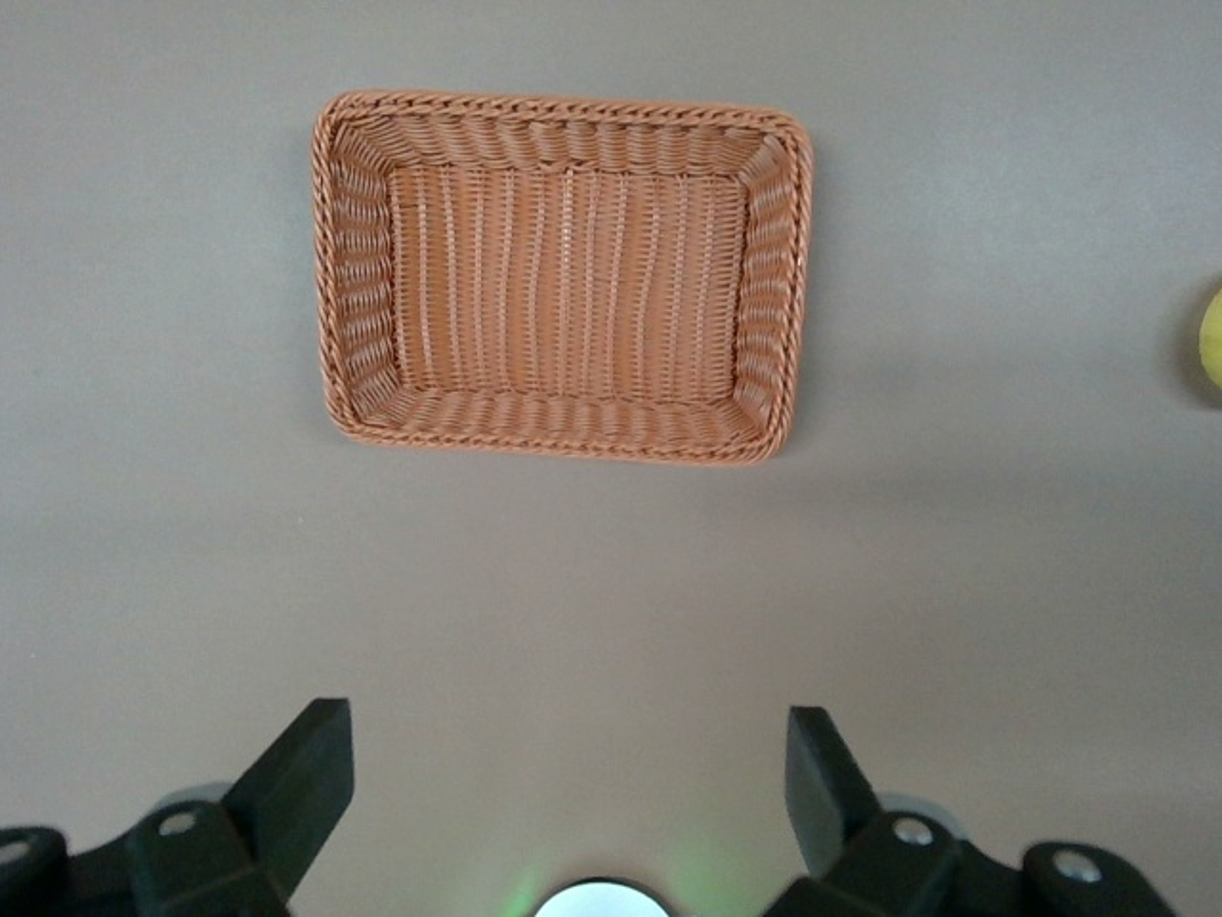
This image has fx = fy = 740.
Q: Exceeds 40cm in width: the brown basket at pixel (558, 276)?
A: no
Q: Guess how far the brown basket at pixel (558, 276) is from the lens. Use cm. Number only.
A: 58.1
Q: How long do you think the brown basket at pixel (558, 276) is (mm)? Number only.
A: 345
